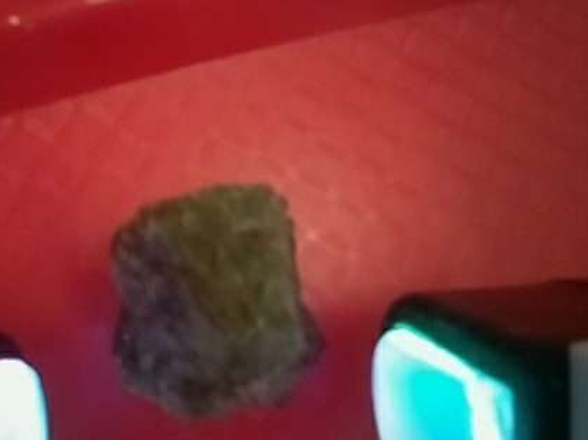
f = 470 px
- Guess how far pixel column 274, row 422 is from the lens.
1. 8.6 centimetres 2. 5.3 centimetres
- 1. 8.6 centimetres
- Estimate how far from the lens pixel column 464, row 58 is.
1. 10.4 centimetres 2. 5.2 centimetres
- 1. 10.4 centimetres
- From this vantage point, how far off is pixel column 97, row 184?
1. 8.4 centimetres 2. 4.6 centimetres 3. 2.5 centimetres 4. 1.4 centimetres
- 1. 8.4 centimetres
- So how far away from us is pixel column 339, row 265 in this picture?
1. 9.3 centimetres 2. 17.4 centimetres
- 1. 9.3 centimetres
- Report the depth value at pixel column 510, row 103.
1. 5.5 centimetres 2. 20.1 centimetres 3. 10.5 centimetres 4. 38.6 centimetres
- 3. 10.5 centimetres
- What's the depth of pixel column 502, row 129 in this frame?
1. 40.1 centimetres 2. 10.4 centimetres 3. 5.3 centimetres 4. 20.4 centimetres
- 2. 10.4 centimetres
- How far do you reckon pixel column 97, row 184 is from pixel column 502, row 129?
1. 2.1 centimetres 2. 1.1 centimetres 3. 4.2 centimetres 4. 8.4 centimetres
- 4. 8.4 centimetres
